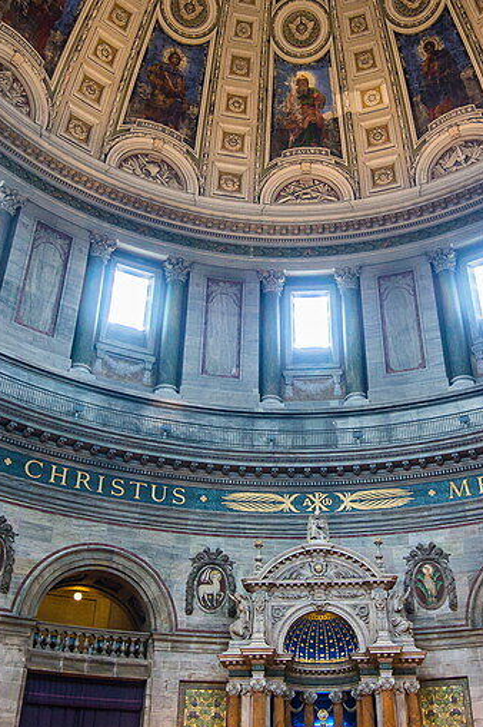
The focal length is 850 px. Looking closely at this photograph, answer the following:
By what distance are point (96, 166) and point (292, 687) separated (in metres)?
18.0

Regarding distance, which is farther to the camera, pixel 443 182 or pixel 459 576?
pixel 443 182

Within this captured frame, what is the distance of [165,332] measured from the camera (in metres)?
28.7

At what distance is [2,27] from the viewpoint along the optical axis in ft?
93.4

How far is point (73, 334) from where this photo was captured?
2697cm

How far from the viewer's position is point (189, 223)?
30.4 meters

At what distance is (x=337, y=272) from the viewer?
30495mm

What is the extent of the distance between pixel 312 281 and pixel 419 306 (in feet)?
13.8

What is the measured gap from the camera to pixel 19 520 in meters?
23.1

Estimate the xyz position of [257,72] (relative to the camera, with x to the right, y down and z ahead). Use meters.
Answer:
(0.67, -11.58, 33.39)

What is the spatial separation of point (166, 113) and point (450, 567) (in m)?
19.5

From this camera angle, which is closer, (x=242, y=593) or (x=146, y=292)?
(x=242, y=593)

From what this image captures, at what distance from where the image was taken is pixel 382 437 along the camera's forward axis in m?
27.0

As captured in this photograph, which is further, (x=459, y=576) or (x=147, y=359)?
(x=147, y=359)

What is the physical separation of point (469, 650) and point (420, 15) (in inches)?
900

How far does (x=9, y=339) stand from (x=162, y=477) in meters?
6.05

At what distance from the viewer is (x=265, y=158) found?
1297 inches

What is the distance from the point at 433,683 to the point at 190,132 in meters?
21.1

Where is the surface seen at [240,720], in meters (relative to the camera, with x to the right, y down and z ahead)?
(0.01, 9.16, 22.62)

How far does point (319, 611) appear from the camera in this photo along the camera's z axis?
2363cm

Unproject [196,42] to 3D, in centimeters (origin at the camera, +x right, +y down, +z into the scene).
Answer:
(-175, -1261, 3300)
